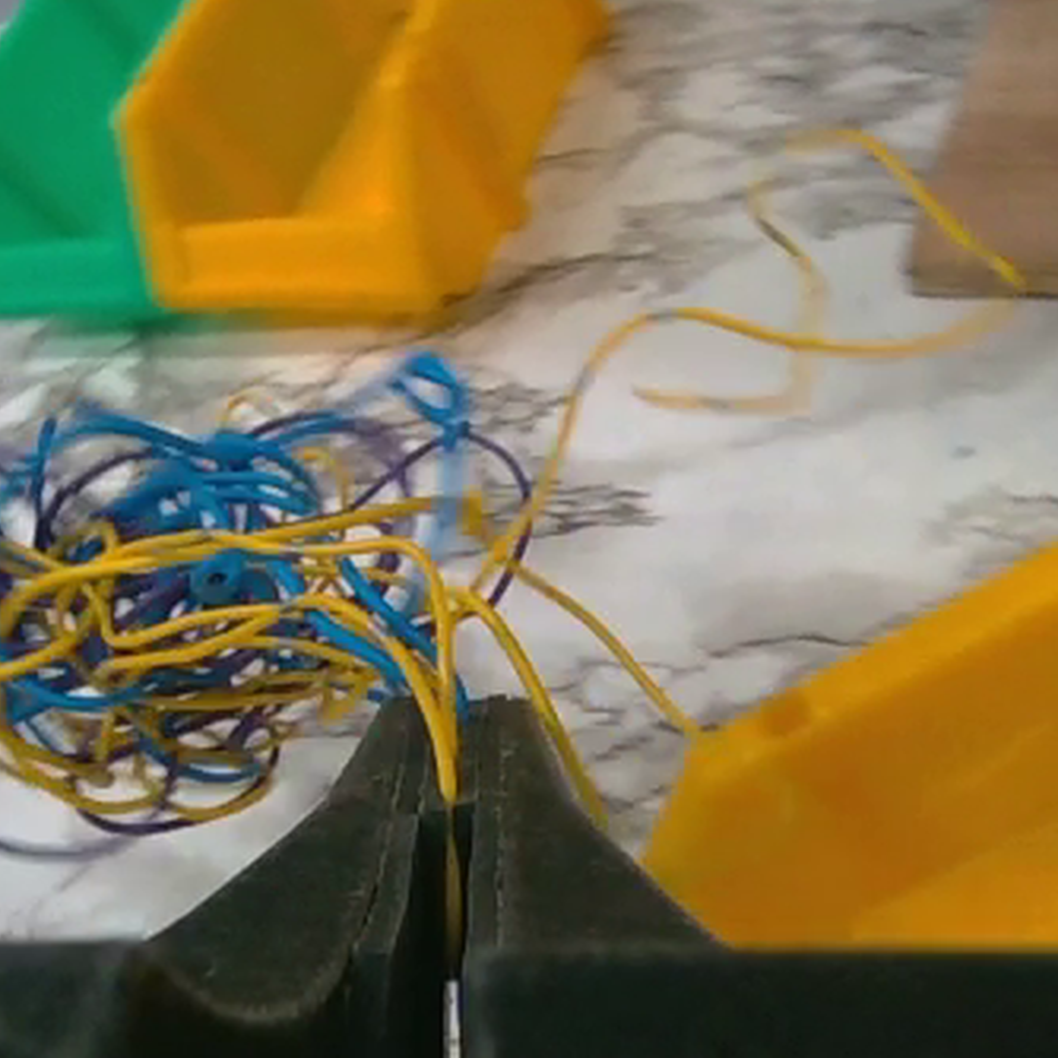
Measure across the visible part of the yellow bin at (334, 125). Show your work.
Real size: about 17.3 cm
Opposite edges: (122, 139), (602, 22)
Size in pixels = sqrt((602 - 122)^2 + (139 - 22)^2) = 494 px
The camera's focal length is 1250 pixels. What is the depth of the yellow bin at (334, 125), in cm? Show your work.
Depth = focal length * real size / size in pixels = 1250 * 17.3 / 494 = 43.8 cm
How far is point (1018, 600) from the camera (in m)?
0.20
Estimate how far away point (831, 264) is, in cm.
35.4
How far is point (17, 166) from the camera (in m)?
0.50
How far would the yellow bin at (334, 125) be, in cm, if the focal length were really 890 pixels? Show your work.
Depth = focal length * real size / size in pixels = 890 * 17.3 / 494 = 31.2 cm
